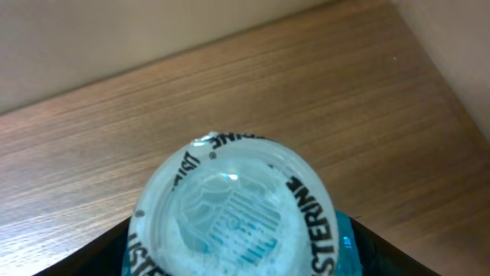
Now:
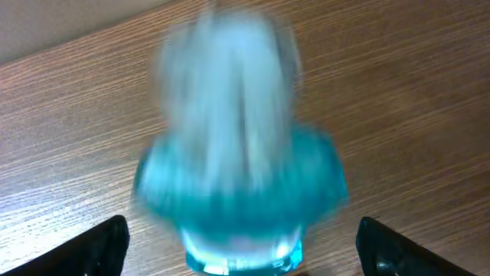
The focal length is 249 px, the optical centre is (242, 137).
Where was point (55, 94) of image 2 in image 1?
[71, 132]
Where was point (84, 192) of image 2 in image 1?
[94, 215]
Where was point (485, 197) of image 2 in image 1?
[420, 214]
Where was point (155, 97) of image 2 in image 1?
[157, 135]
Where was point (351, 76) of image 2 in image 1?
[315, 118]
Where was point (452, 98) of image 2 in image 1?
[393, 135]
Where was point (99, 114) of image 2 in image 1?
[108, 149]
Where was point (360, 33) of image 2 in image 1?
[322, 84]
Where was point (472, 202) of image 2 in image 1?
[411, 218]
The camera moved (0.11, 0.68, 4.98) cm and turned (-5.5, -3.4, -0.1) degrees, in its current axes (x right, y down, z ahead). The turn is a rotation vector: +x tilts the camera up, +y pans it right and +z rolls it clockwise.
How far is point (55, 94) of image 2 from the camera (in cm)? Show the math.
In image 1: (71, 132)
Lens distortion: small
Without the rotation = (71, 132) rotated by (5.5, 3.4, 0.1) degrees = (91, 108)
Disparity in x = 91 − 55 = 36 px
Pixels from centre = 91 − 242 = -151 px
Depth = (focal length × move right − pixels from centre × move ahead) / disparity = (249 × 0.11 − (-151) × 4.98) / 36 = (27.39 − (-751.98)) / 36 = 779.37 / 36 = 21.6 cm
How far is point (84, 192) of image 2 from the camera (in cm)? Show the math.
In image 1: (94, 215)
Lens distortion: small
Without the rotation = (94, 215) rotated by (5.5, 3.4, 0.1) degrees = (116, 187)
Disparity in x = 116 − 84 = 32 px
Pixels from centre = 116 − 242 = -126 px
Depth = (focal length × move right − pixels from centre × move ahead) / disparity = (249 × 0.11 − (-126) × 4.98) / 32 = (27.39 − (-627.48)) / 32 = 654.87 / 32 = 20.5 cm
